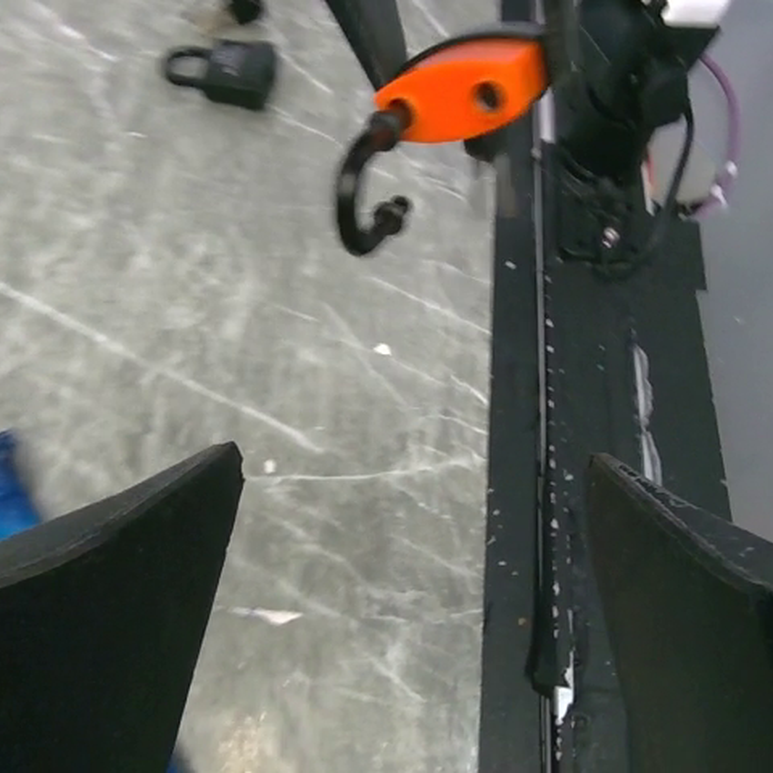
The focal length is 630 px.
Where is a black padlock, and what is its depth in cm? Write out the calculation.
Position in the image: (239, 76)
Edges: (218, 102), (221, 40)
Span in pixels = √((221 − 218)² + (102 − 40)²) = 62 px
Real span ≈ 4.9 cm
Depth = focal length × real span ÷ span in pixels = 630 × 4.9 ÷ 62 = 49.8 cm
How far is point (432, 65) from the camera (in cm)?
16.9
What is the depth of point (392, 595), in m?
0.36
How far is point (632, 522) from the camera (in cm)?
11.2
